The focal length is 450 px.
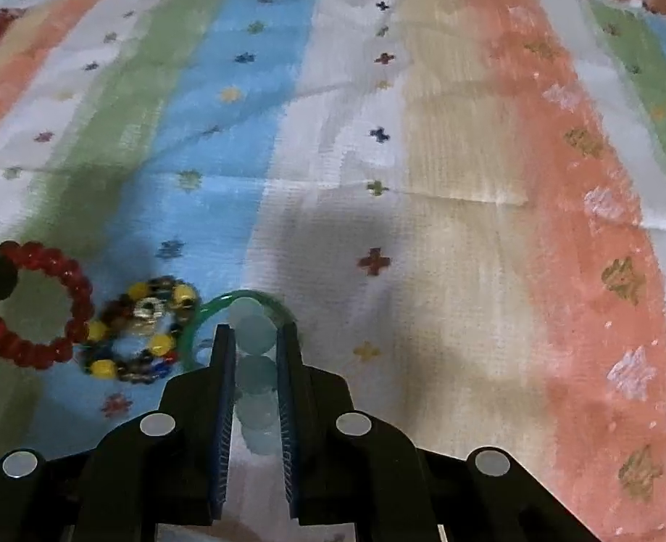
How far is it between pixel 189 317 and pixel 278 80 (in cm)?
24.2

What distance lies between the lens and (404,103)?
36.1 cm

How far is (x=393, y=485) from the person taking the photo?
0.218ft

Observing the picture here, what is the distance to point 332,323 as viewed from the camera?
266 millimetres

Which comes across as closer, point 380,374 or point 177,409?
point 177,409

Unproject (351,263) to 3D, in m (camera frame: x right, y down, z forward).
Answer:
(0.012, -0.005, 0.284)

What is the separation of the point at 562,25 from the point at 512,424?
48.1 centimetres

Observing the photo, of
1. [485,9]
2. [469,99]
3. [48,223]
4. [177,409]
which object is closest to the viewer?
[177,409]

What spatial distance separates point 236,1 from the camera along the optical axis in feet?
1.548

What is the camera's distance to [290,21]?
17.30 inches

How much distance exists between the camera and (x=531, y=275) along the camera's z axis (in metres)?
0.280

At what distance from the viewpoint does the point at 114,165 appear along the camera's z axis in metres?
0.340

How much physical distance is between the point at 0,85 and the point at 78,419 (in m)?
0.467

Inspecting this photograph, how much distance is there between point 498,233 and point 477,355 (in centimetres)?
9.0

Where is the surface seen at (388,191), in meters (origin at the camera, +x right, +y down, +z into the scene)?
(0.040, -0.056, 0.312)

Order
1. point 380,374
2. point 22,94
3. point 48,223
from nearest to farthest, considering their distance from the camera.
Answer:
point 380,374 → point 48,223 → point 22,94

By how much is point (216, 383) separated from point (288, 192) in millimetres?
235

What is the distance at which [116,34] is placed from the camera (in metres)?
0.449

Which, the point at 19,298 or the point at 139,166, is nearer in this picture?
the point at 19,298

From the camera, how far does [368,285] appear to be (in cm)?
27.7

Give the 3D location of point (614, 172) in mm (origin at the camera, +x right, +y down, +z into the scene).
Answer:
(251, -78, 328)

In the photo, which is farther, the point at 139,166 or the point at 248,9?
the point at 248,9

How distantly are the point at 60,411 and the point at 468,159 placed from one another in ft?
1.117
